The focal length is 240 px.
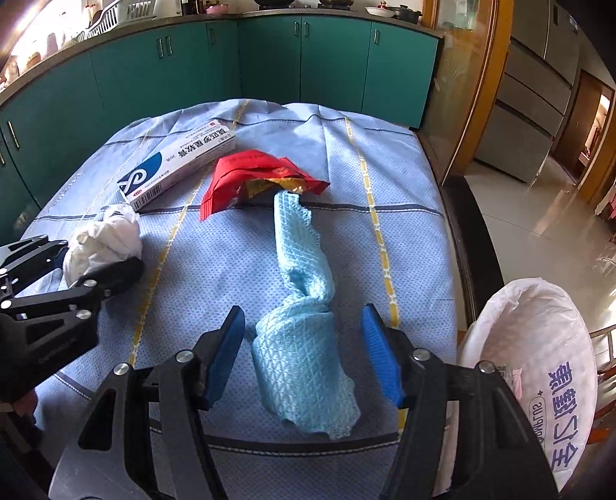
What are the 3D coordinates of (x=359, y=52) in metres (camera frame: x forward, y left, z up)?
(1.042, -0.327, 1.198)

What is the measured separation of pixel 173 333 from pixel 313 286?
0.289ft

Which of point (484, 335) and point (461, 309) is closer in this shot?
point (484, 335)

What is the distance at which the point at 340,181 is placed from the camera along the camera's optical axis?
20.7 centimetres

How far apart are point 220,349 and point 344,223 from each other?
0.415 ft

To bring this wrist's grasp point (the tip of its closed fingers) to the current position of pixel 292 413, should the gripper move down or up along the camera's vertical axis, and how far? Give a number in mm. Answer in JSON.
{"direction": "down", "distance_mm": 26}

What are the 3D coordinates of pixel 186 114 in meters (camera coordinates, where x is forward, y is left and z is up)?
(0.302, 0.192, 0.217)

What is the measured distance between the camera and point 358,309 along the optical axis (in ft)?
0.440

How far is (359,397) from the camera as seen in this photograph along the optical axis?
0.337 feet

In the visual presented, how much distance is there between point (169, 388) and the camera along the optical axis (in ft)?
0.175

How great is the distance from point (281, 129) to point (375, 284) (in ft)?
0.738

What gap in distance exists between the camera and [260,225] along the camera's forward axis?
0.559 feet

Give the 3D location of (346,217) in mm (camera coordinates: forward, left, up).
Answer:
(178, -32, 24)

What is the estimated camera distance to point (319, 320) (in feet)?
0.313

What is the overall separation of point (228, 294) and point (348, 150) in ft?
0.610

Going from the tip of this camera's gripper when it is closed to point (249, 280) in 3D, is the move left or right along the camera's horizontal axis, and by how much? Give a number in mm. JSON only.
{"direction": "left", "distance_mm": 36}

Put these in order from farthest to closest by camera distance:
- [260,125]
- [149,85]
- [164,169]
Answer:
[149,85], [260,125], [164,169]

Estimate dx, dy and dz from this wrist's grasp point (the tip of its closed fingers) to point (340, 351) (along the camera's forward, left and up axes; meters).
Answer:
(-0.011, -0.018, -0.018)

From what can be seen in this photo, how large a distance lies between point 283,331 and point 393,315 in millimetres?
74

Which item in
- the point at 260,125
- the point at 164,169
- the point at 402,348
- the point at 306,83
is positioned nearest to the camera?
the point at 402,348

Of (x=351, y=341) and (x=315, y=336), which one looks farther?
(x=351, y=341)

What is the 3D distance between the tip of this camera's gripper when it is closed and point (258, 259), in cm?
4.9

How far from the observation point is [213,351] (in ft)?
0.248

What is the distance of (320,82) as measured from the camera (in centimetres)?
126.1

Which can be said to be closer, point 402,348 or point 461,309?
point 402,348

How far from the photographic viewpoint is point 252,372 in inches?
4.33

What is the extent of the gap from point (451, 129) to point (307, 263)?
1226 mm
